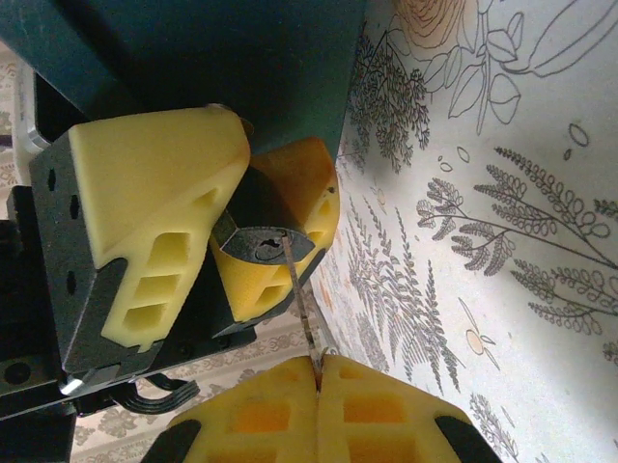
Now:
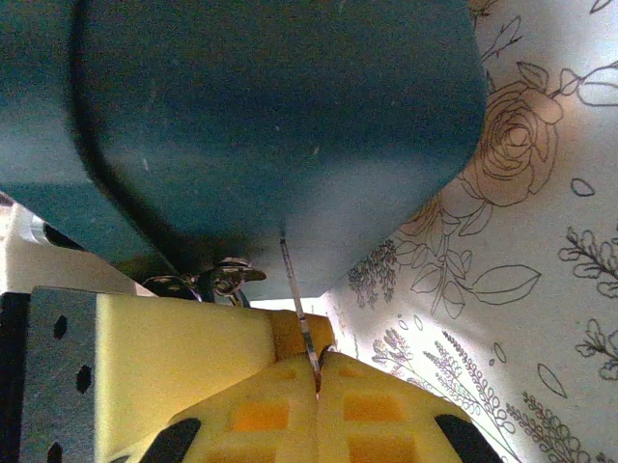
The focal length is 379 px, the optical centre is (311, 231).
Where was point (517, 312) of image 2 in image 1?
[602, 59]
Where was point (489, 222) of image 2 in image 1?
out of view
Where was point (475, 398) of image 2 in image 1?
[548, 214]
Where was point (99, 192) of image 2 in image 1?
moved
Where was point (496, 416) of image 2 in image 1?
[580, 223]
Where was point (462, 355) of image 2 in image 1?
[524, 166]
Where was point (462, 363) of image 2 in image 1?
[525, 176]
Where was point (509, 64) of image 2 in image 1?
out of view
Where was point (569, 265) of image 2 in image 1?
out of view
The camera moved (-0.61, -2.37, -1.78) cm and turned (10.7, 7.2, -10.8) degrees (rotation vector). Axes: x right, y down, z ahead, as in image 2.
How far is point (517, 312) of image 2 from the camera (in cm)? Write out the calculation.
Same point in image 1: (602, 59)
Lens distortion: small
Without the rotation = (602, 59) rotated by (-10.7, -7.2, 10.8) degrees = (538, 193)
Shift in y = 193 - 312 = -119 px
Pixels from centre = 193 - 231 = -38 px
Depth = (focal length * move down - pixels from centre * move ahead) / shift = (379 * (-2.37) - (-38) * (-1.78)) / (-119) = (-898.23 - 67.64) / (-119) = -965.87 / (-119) = 8.1 cm
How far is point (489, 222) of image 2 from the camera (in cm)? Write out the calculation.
Same point in image 1: out of view, so can't triangulate
Depth ≈ 8.7 cm
